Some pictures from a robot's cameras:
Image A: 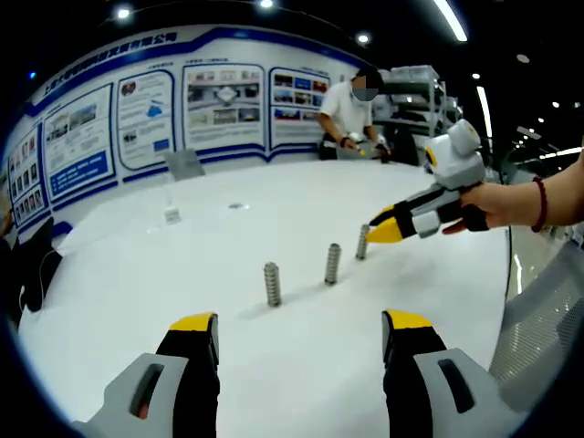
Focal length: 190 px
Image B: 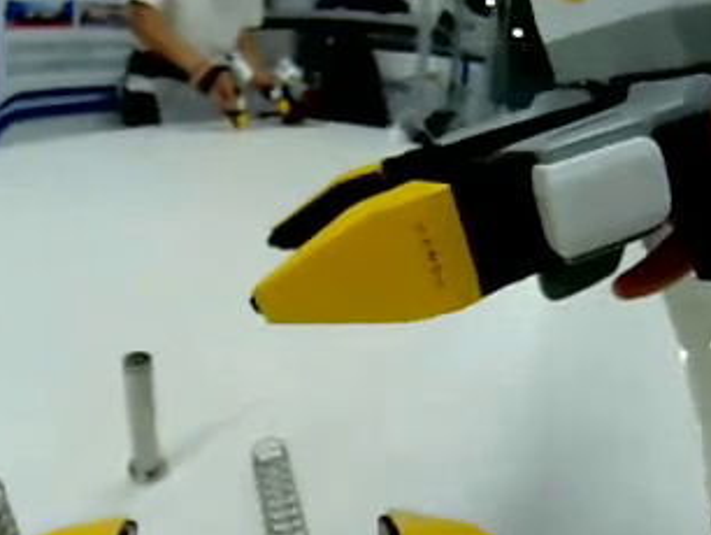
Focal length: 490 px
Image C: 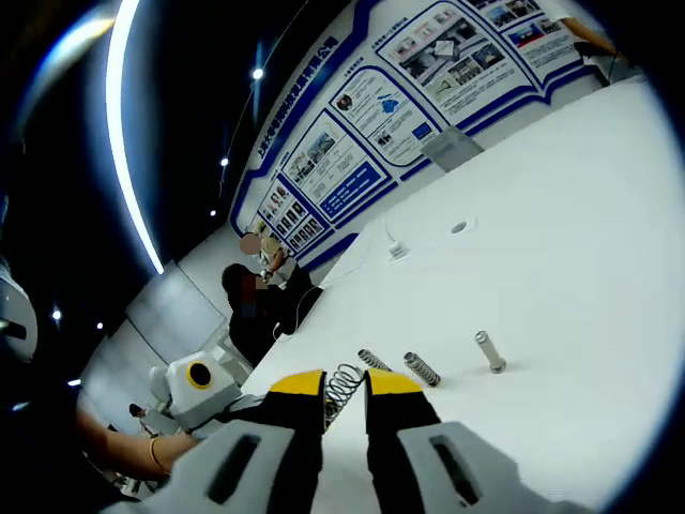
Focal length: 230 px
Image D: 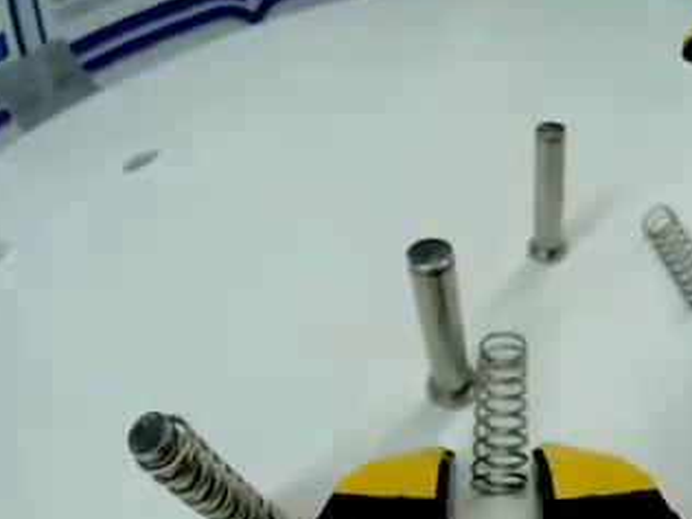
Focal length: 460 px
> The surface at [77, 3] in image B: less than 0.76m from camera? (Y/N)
N
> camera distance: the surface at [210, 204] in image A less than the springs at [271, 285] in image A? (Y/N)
N
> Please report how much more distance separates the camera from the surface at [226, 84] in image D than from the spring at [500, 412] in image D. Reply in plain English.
Seen from the camera, the surface at [226, 84] in image D lies further off than the spring at [500, 412] in image D by about 0.41m.
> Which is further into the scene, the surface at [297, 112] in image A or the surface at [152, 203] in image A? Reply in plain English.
Depth comparison of the surface at [297, 112] in image A and the surface at [152, 203] in image A: the farther is the surface at [297, 112] in image A.
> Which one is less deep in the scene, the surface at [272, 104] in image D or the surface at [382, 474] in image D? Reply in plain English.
Of the surface at [272, 104] in image D and the surface at [382, 474] in image D, the lower depth value goes to the surface at [382, 474] in image D.
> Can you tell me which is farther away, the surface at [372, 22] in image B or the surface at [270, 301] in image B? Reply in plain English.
Of the two, the surface at [372, 22] in image B and the surface at [270, 301] in image B, the farther is the surface at [372, 22] in image B.
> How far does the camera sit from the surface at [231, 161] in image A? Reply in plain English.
From the lens, the surface at [231, 161] in image A is about 2.09m away.
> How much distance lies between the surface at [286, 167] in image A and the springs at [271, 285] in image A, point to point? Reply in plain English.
distance from the surface at [286, 167] in image A to the springs at [271, 285] in image A is roughly 0.96m
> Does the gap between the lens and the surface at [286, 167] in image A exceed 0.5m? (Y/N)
Y
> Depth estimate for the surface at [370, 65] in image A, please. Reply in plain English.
The camera sees the surface at [370, 65] in image A at a depth of 2.46m.
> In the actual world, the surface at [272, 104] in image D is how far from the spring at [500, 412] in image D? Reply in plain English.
Straight-line distance, the surface at [272, 104] in image D to the spring at [500, 412] in image D: 0.37m.
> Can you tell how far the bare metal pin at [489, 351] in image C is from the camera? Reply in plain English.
Along the camera's viewing axis, the bare metal pin at [489, 351] in image C is 0.16m out.
